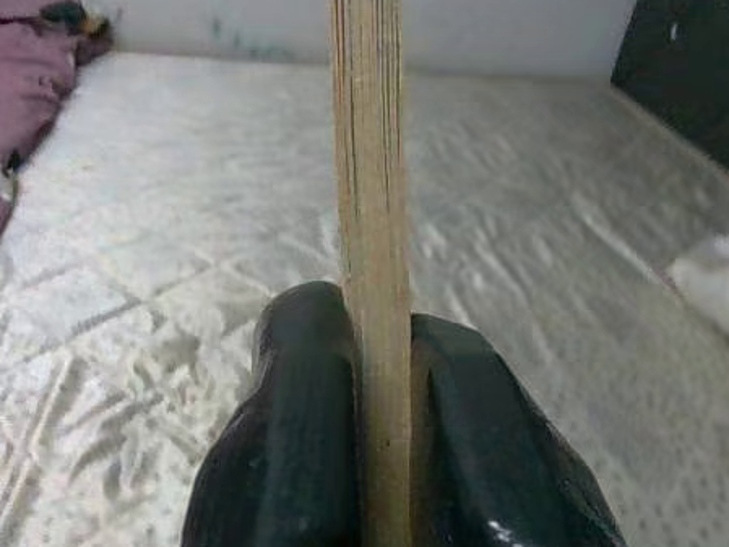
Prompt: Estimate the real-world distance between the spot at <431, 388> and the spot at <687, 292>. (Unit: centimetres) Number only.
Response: 81.2

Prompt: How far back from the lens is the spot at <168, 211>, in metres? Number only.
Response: 0.802

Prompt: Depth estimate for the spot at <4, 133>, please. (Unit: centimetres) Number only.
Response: 85.0

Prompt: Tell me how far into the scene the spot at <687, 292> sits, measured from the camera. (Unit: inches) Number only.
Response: 31.4

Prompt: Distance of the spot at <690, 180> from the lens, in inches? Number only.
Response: 43.3

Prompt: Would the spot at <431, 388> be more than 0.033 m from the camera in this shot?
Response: Yep

